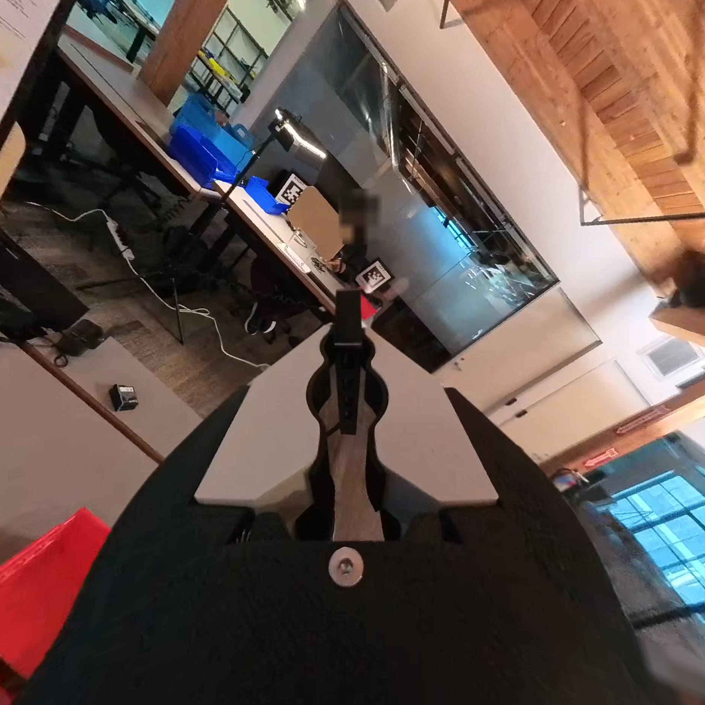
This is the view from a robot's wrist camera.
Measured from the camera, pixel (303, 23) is 310cm away.
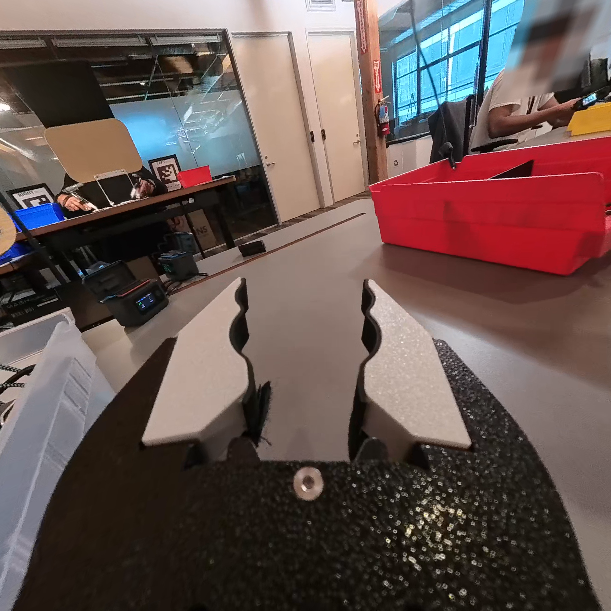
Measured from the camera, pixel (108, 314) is 53cm away.
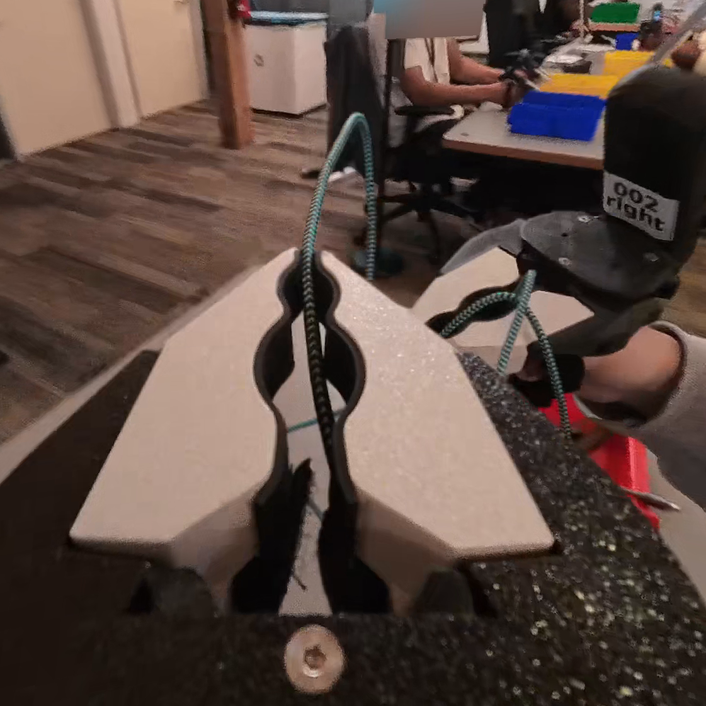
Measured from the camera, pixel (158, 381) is 9cm away.
